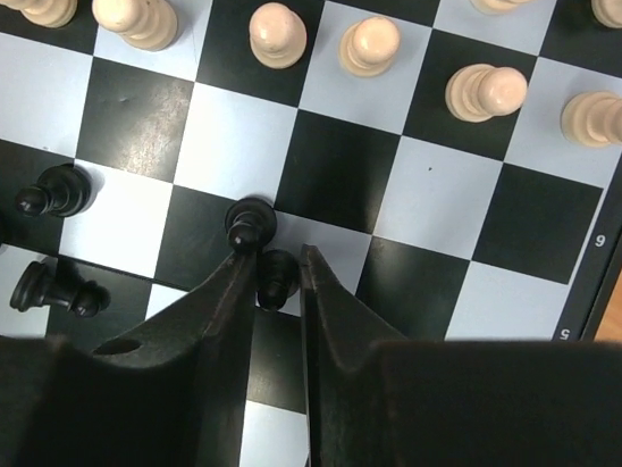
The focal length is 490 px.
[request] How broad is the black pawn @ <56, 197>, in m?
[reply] 0.014 m
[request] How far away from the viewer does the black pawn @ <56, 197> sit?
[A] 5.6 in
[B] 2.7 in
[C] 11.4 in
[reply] [A]
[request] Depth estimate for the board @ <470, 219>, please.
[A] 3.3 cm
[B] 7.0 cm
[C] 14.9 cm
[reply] [C]
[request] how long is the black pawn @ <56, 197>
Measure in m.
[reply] 0.023 m
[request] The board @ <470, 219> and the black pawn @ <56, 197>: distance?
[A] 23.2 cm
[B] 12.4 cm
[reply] [B]
